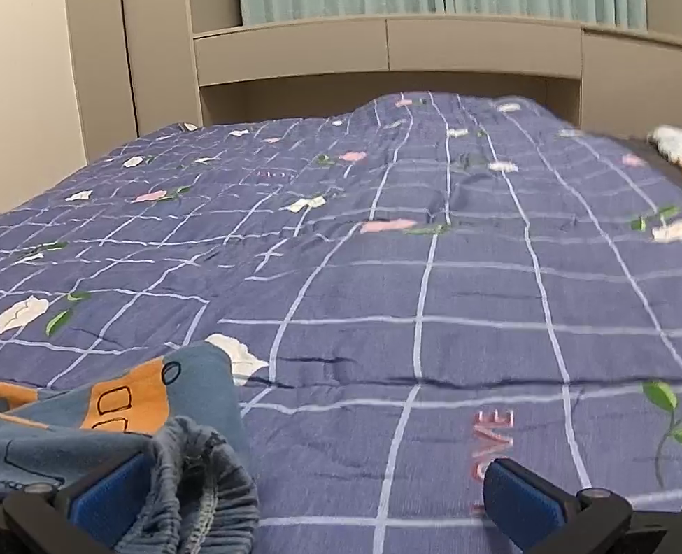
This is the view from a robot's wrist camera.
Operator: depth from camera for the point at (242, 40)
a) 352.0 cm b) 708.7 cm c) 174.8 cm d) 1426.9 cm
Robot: c)
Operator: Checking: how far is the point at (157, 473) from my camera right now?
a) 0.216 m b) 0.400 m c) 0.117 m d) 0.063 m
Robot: c)
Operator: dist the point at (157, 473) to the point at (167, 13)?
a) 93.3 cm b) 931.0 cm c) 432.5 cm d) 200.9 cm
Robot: d)
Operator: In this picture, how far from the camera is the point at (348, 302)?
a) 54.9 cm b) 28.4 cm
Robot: b)
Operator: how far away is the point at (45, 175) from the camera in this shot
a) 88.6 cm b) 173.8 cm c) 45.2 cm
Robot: b)
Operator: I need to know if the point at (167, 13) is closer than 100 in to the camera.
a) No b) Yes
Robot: b)
